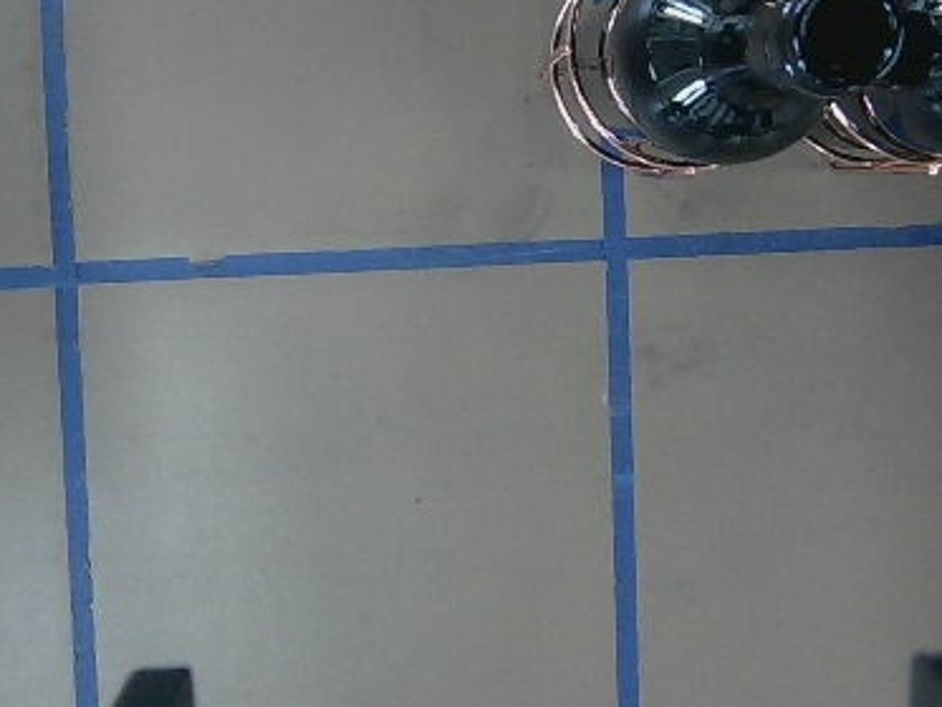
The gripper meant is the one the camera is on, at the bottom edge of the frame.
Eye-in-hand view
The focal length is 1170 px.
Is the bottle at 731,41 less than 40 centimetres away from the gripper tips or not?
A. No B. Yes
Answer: B
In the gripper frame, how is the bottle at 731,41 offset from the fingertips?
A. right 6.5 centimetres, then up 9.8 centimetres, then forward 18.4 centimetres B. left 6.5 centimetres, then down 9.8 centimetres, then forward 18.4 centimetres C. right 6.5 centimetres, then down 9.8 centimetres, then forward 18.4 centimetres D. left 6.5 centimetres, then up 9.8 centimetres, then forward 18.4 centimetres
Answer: A
